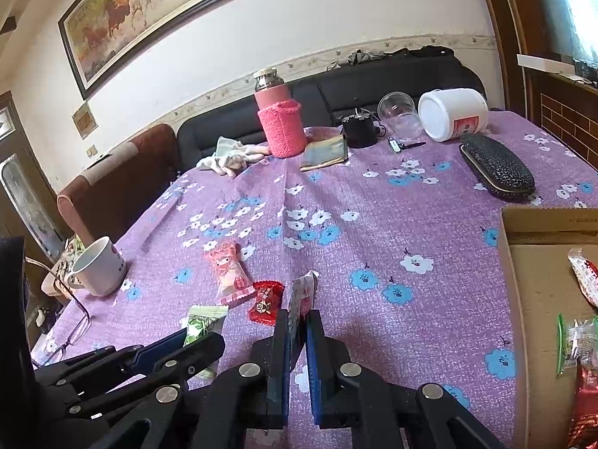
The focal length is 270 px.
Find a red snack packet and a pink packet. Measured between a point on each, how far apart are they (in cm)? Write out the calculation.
Red snack packet: pixel (269, 291), depth: about 22.1 cm
Pink packet: pixel (235, 285), depth: about 24.9 cm
Gap in the image plane: about 3.5 cm
Depth gap = 24.9 - 22.1 = 2.8 cm
Distance = sqrt(gap in the image plane^2 + depth gap^2) = sqrt(3.5^2 + 2.8^2) = 4.5 cm
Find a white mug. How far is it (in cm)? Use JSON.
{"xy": [100, 265], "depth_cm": 31.7}
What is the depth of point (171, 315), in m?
0.262
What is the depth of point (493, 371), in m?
0.121
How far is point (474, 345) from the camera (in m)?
0.140
